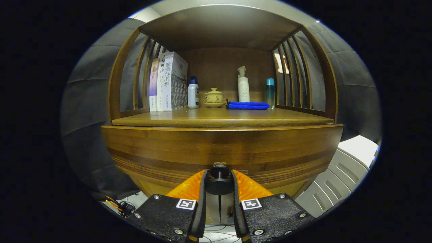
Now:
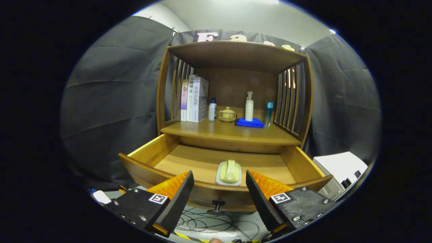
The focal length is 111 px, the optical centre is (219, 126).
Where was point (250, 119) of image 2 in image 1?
[247, 101]
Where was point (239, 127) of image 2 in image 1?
[233, 111]
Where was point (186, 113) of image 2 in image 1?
[156, 101]
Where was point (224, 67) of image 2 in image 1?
[206, 46]
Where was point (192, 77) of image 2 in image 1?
[164, 55]
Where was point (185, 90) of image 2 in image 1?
[155, 71]
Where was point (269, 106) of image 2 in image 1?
[269, 82]
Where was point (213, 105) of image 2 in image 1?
[193, 86]
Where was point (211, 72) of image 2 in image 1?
[191, 53]
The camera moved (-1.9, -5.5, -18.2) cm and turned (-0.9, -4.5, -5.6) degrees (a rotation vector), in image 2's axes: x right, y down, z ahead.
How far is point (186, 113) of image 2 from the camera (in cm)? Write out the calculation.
Same point in image 1: (156, 101)
Lens distortion: too large to triangulate
Estimated depth ≈ 53.9 cm
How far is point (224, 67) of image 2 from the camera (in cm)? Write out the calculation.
Same point in image 1: (206, 46)
Lens distortion: too large to triangulate
Estimated depth ≈ 58.4 cm
